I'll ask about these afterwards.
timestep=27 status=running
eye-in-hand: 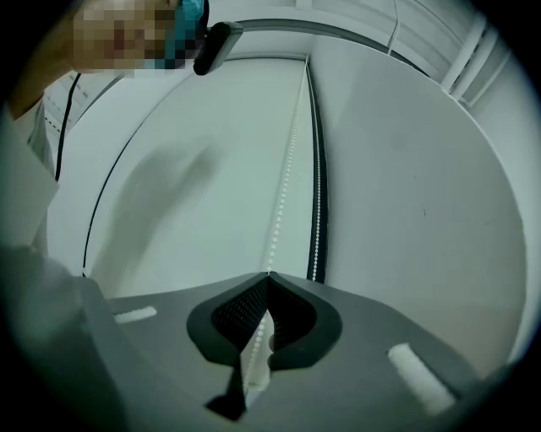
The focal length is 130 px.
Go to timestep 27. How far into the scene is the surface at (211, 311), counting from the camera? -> 0.046 metres.
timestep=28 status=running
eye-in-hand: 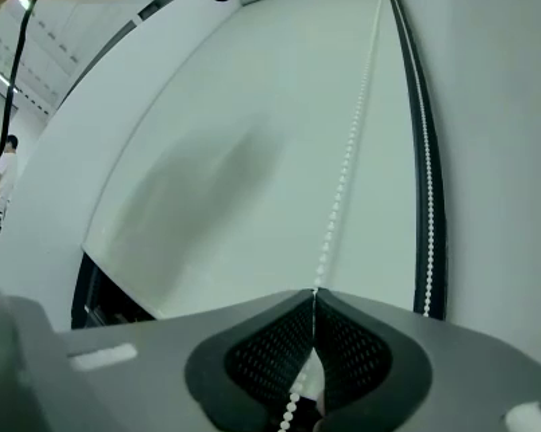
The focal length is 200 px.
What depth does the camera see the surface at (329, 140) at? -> 0.235 metres.
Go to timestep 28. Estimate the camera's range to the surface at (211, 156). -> 0.314 metres.
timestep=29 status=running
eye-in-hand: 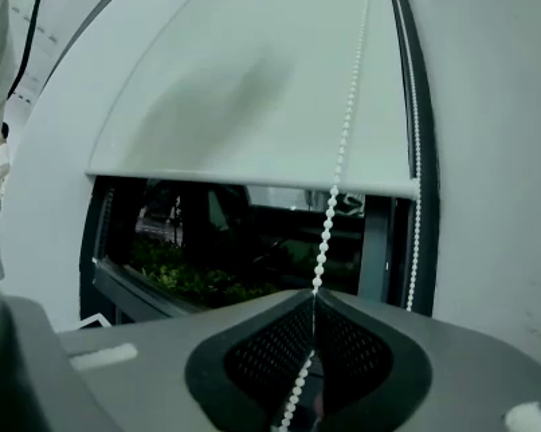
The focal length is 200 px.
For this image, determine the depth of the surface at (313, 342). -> 0.105 metres.
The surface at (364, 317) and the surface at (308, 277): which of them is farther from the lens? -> The surface at (308, 277).
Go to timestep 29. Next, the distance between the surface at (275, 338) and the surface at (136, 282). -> 0.455 metres.
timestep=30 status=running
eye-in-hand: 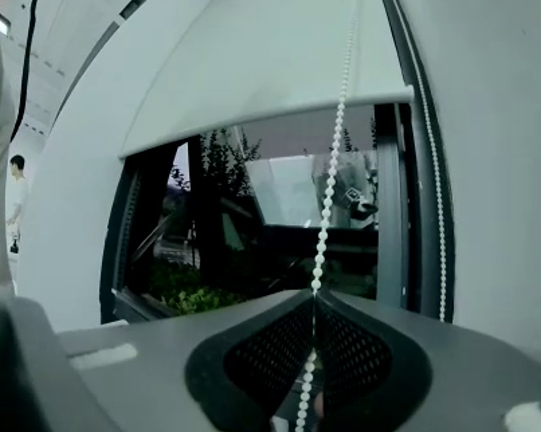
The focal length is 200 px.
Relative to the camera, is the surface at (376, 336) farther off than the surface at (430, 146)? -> No.
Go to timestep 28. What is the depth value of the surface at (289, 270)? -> 0.201 metres.
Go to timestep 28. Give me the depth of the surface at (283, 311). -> 0.089 metres.
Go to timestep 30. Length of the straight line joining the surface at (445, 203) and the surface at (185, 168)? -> 0.764 metres.
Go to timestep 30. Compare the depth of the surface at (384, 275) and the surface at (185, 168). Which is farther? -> The surface at (185, 168).
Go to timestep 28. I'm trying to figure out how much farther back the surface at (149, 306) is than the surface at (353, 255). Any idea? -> 0.080 metres.
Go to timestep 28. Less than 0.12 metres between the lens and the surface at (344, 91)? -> No.
